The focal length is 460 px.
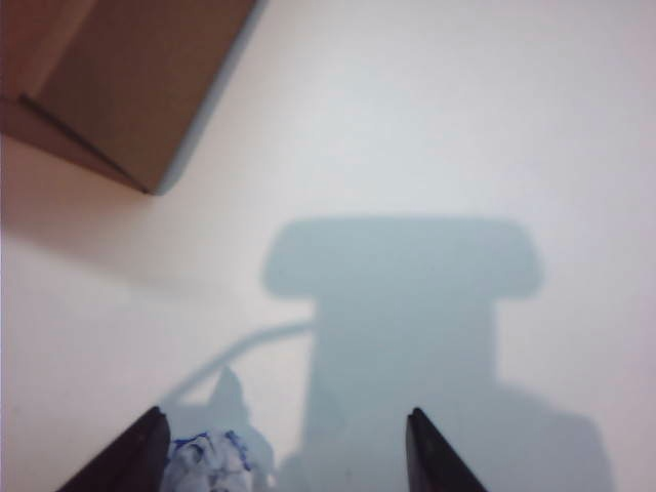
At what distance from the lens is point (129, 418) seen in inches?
5.54

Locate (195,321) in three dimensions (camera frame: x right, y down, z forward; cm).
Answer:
(-4.3, 2.4, 14.5)

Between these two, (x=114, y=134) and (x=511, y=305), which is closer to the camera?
(x=114, y=134)

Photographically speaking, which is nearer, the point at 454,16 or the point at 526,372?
the point at 526,372

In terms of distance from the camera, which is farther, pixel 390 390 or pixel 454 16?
pixel 454 16

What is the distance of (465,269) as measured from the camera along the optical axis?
5.66 inches

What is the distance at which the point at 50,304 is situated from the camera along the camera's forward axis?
5.86 inches

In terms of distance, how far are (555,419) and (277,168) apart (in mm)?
113

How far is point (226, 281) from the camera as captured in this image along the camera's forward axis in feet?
0.48

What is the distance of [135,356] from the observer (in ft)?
0.47

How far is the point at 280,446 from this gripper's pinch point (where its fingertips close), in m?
0.05

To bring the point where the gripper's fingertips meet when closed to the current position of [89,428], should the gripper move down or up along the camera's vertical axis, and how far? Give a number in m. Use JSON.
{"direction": "down", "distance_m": 0.018}

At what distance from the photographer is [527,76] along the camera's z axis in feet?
0.51

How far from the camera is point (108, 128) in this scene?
0.12 m

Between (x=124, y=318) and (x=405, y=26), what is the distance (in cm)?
13.4

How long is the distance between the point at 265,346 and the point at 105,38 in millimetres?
91

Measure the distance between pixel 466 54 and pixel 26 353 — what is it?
17.2 centimetres

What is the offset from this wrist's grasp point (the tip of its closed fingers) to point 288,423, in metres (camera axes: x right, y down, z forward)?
(-0.004, 0.016, 0.042)

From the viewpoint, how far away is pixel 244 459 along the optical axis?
0.13 metres

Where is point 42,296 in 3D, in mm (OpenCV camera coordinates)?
(-93, 17, 149)

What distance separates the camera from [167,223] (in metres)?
0.15

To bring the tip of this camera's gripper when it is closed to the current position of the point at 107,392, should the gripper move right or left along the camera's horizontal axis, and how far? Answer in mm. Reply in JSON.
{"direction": "left", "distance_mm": 60}

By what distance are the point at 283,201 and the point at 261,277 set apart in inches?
1.00

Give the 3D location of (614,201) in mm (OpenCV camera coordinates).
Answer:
(87, -13, 145)

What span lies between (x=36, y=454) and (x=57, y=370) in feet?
0.08
